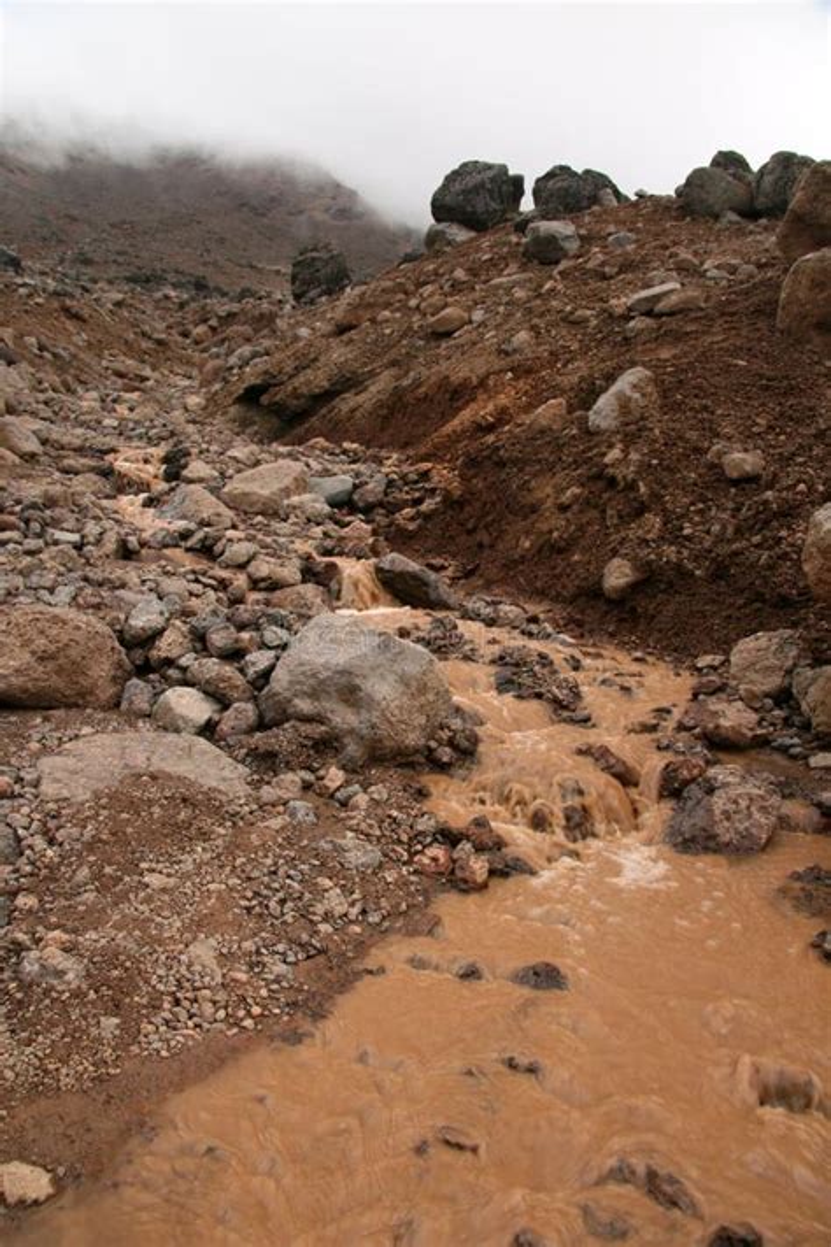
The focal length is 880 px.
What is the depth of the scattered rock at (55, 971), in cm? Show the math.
Opposite edges: (19, 962), (84, 974)
True size ≈ 36.6 cm
Size in the image = √((84 - 19)² + (974 - 962)²) = 66 px
Depth = focal length × true size / size in the image = 880 × 36.6 / 66 = 488.0 cm
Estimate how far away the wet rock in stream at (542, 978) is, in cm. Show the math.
Opposite edges: (511, 977), (566, 977)
True size ≈ 34.2 cm
Size in the image = 566 - 511 = 55 px
Depth = focal length × true size / size in the image = 880 × 34.2 / 55 = 547.2 cm
